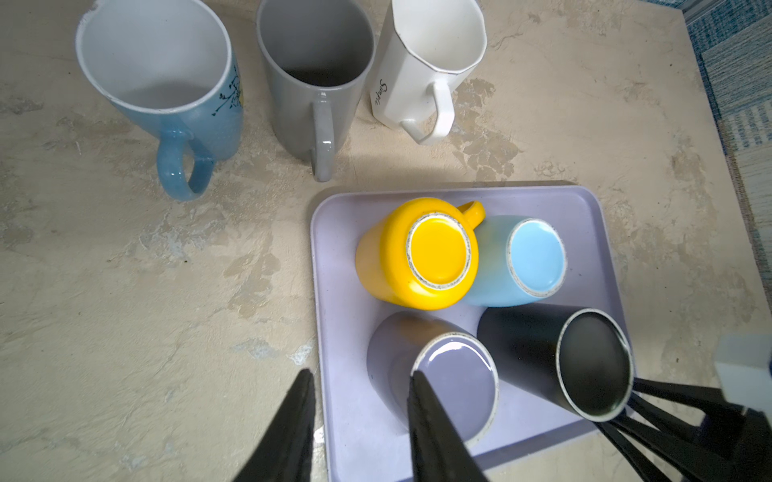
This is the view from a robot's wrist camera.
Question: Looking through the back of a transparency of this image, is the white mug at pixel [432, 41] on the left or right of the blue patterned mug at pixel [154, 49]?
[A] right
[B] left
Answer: B

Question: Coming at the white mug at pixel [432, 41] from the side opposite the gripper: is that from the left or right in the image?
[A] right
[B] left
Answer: A

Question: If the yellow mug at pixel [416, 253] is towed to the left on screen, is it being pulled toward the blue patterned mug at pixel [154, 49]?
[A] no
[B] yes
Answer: B

